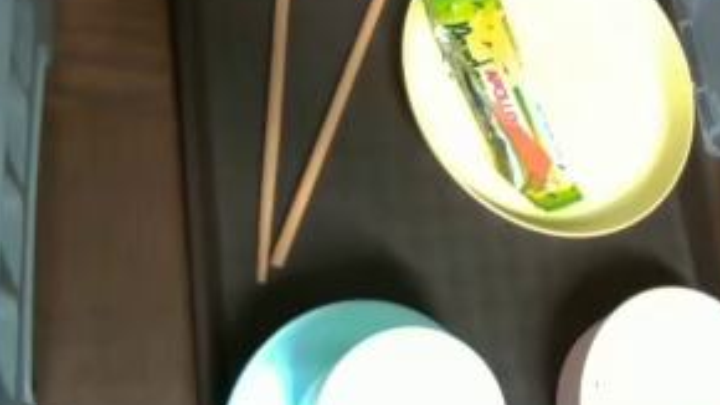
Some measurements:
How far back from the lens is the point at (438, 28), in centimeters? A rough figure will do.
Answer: 45
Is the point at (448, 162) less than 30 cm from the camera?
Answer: Nope
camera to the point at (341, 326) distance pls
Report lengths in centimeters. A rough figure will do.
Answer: 35
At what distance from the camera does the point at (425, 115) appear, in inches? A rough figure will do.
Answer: 17
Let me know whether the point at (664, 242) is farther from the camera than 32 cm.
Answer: Yep
